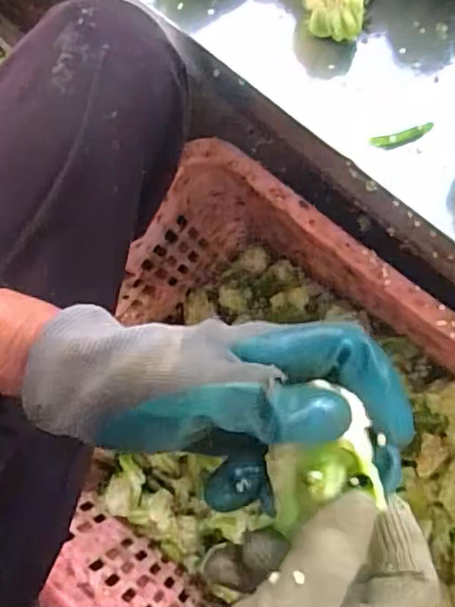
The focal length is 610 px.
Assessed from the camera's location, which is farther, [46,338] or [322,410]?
[46,338]

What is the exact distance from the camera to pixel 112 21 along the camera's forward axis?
349 mm

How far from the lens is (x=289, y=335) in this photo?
0.921ft

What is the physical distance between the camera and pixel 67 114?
13.29 inches

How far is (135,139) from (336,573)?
25.2cm

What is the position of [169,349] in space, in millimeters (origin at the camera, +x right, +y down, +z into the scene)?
(-26, 20, 270)

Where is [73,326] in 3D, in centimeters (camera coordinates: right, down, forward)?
(-7.3, 1.1, 28.8)

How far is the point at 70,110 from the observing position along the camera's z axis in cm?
33.8

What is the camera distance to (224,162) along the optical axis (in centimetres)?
46.4

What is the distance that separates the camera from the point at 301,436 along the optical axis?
10.00 inches

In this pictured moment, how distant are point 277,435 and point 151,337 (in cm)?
7.2

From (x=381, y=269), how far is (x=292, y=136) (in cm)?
11.3

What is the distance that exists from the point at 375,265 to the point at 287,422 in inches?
8.39

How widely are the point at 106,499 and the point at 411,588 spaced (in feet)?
1.304

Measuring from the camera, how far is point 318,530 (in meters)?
0.256

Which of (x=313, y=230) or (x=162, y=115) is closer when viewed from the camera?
(x=162, y=115)

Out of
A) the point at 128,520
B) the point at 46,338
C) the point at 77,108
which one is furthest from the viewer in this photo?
the point at 128,520

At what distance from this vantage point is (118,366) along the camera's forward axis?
0.893 feet

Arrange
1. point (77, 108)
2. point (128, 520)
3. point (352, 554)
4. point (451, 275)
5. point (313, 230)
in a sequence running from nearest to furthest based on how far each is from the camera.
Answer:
1. point (352, 554)
2. point (77, 108)
3. point (451, 275)
4. point (313, 230)
5. point (128, 520)

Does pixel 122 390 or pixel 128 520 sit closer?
pixel 122 390

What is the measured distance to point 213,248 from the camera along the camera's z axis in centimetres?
63.8

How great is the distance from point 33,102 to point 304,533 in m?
0.267

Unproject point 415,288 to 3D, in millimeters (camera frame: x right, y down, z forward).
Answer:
(131, -11, 424)
